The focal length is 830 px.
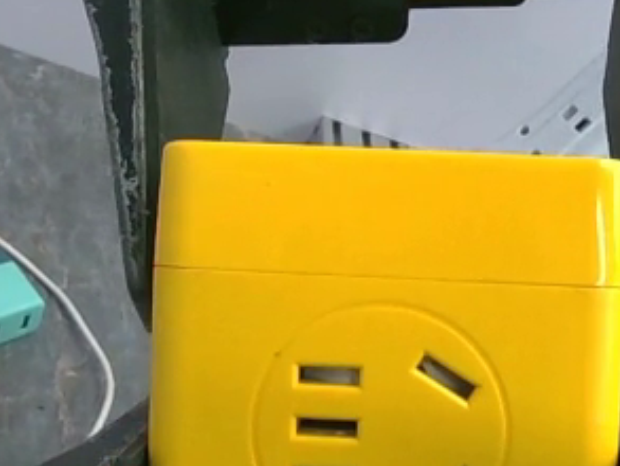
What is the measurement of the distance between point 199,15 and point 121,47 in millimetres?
33

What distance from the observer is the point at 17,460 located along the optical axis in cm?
40.9

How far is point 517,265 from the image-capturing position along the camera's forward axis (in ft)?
0.322

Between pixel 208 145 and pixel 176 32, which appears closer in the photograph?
pixel 208 145

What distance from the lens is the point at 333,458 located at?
0.100 metres

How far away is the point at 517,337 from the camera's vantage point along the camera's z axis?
0.097 metres

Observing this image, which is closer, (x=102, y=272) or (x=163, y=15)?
(x=163, y=15)

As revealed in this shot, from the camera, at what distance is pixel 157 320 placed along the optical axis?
0.105 m

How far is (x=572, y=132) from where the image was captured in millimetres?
433

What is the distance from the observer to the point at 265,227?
0.334ft

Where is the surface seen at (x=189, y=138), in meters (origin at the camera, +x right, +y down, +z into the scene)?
(-0.021, -0.016, 0.148)

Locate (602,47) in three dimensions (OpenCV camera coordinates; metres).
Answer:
(0.271, -0.172, 0.756)

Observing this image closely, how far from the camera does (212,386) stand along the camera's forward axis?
10.2 cm

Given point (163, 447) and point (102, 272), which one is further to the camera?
point (102, 272)

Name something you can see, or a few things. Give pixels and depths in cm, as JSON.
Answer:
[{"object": "yellow socket cube", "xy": [386, 257], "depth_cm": 10.0}]

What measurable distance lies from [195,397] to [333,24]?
0.340ft

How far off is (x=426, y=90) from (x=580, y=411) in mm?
702

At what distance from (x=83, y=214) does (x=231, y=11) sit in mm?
402
